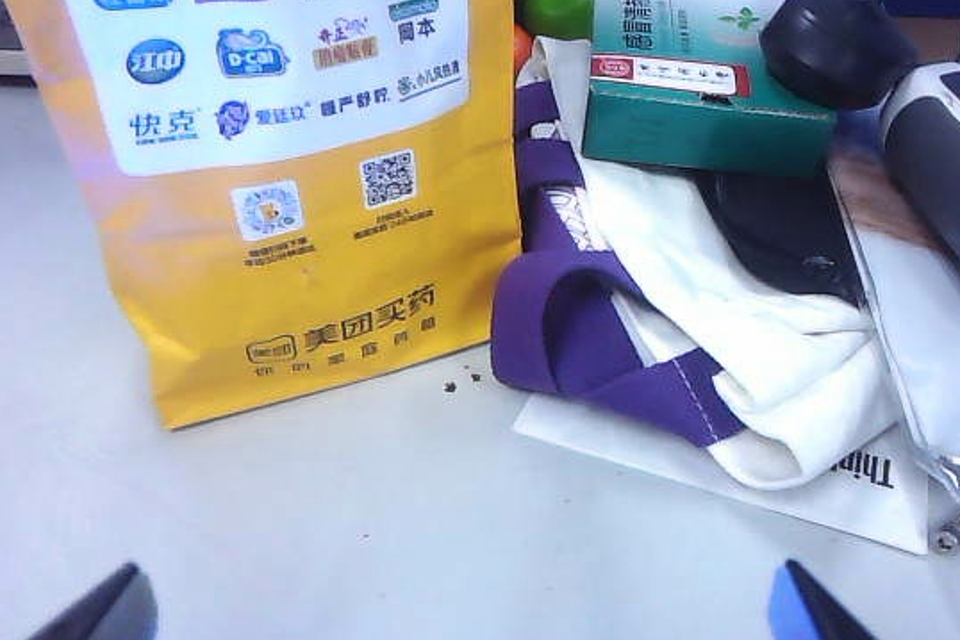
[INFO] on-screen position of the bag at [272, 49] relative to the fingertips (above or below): above
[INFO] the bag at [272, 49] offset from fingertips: left by 7 centimeters, then up by 1 centimeter, then forward by 17 centimeters
